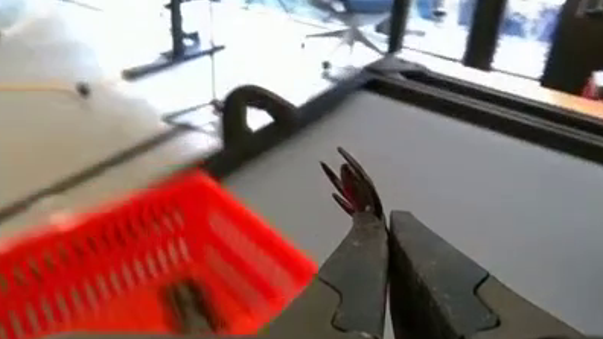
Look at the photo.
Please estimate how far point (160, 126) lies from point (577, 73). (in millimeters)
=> approx. 2058 millimeters
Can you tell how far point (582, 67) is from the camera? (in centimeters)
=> approx. 237 centimeters
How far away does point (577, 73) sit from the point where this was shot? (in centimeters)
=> approx. 240 centimeters
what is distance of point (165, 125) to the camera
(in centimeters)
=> approx. 227 centimeters
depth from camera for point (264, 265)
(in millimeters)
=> approx. 257 millimeters
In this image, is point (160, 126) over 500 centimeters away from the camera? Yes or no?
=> no
